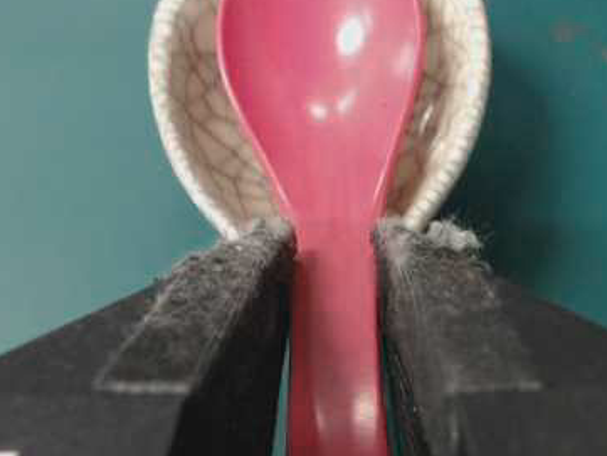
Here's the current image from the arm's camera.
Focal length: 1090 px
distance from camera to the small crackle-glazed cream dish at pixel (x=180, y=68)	19.9 cm
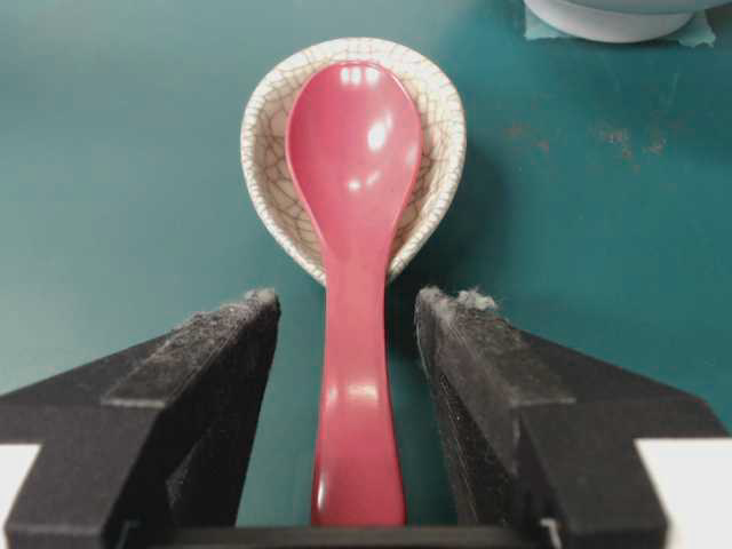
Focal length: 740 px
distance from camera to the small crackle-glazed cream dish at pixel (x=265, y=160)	20.3 cm
